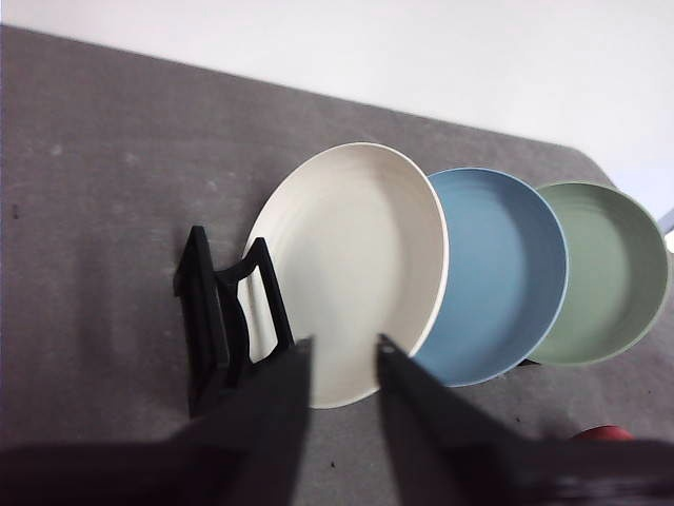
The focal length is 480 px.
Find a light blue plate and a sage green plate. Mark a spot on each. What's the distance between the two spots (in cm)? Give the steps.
Light blue plate: pixel (509, 258), depth ≈ 41.8 cm
Sage green plate: pixel (618, 260), depth ≈ 49.4 cm
Difference in the image plane ≈ 13.8 cm
Depth difference = 49.4 - 41.8 = 7.6 cm
Distance = sqrt(difference in the image plane^2 + depth difference^2) = sqrt(13.8^2 + 7.6^2) = 15.8 cm
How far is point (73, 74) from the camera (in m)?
0.533
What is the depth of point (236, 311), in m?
0.395
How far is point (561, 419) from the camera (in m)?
0.517
